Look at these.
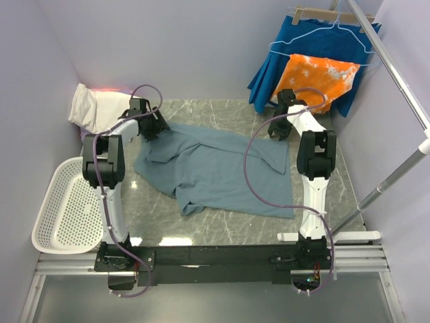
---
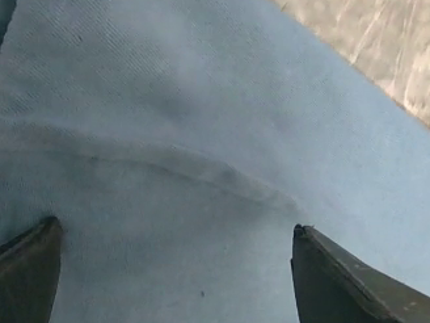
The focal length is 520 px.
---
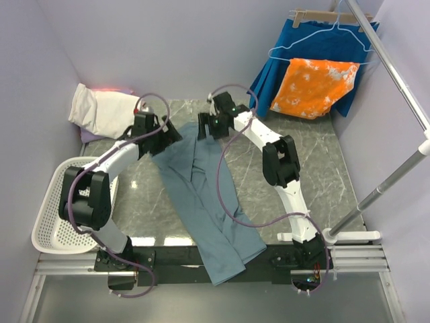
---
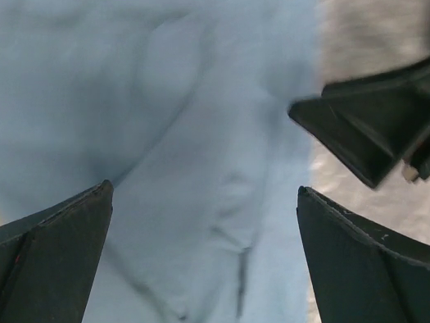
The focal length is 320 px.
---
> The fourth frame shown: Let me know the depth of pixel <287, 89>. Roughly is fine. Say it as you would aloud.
thirty-one centimetres
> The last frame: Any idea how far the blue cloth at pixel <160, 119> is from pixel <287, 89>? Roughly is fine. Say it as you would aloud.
thirteen centimetres
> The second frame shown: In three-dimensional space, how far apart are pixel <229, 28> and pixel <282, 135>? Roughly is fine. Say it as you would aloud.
five centimetres
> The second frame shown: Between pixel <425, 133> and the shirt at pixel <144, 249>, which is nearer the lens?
the shirt at pixel <144, 249>
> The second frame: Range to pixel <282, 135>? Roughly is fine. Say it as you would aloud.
nineteen centimetres
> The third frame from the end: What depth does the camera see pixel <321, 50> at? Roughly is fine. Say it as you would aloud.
nineteen centimetres
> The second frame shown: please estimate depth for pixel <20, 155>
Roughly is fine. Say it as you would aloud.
fourteen centimetres
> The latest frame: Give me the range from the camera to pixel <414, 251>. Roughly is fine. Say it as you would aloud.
eight centimetres
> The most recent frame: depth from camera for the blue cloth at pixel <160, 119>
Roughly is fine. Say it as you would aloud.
twenty-five centimetres
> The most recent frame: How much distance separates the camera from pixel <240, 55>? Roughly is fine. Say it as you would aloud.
twenty-seven centimetres
